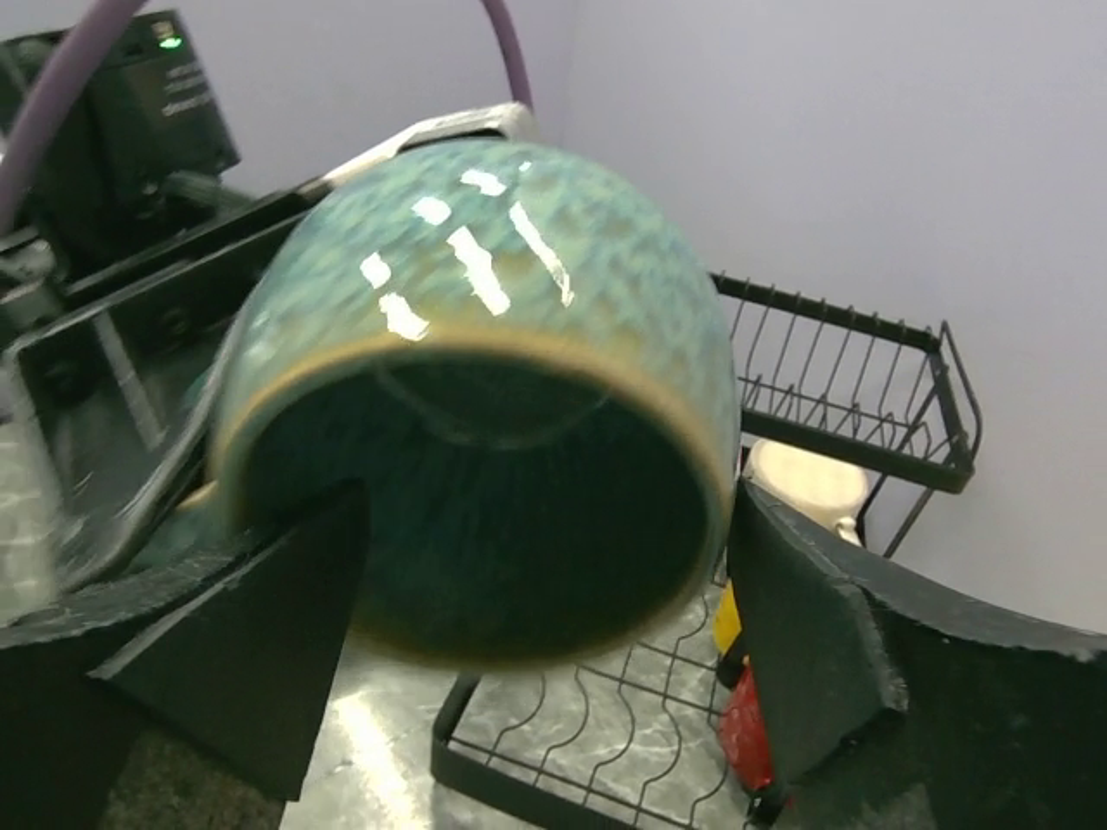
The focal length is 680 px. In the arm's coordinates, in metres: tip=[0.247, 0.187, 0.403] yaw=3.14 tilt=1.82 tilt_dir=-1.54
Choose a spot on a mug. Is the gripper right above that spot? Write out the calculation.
Mug: at (486, 338)
Where the gripper would land: (534, 550)
Error right in the image ≈ -0.012 m
Error up in the image ≈ -0.026 m (as if seen from straight overhead; perspective puts the point's pixel above the landing spot)
Image right, in the arm's axes = (cos(yaw), sin(yaw)) = (cos(3.14), sin(3.14)) = (-1.000, 0.002)
Image up, in the arm's axes = (-sin(yaw), cos(yaw)) = (-0.002, -1.000)
Move = error right × image right + error up × image up = -0.012 × (-1.000, 0.002) + (-0.026) × (-0.002, -1.000) = (0.012, 0.026) m
New position = tip + move = (0.247, 0.187) + (0.012, 0.026) = (0.259, 0.213) m
Distance to move = √(0.012² + 0.026²) = 0.029 m
Lined up (within 0.02 m)? 0.029 ≥ 0.02, so no
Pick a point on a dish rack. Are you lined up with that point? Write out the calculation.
Dish rack: at (613, 747)
Where the gripper would land: (534, 550)
Error right in the image ≈ 0.090 m
Error up in the image ≈ 0.153 m (as if seen from straight overhead; perspective puts the point's pixel below the landing spot)
Image right, in the arm's axes = (cos(yaw), sin(yaw)) = (cos(3.14), sin(3.14)) = (-1.000, 0.002)
Image up, in the arm's axes = (-sin(yaw), cos(yaw)) = (-0.002, -1.000)
Move = error right × image right + error up × image up = 0.090 × (-1.000, 0.002) + 0.153 × (-0.002, -1.000) = (-0.090, -0.153) m
New position = tip + move = (0.247, 0.187) + (-0.090, -0.153) = (0.157, 0.034) m
Distance to move = √((-0.090)² + (-0.153)²) = 0.178 m
Lined up (within 0.02 m)? 0.178 ≥ 0.02, so no
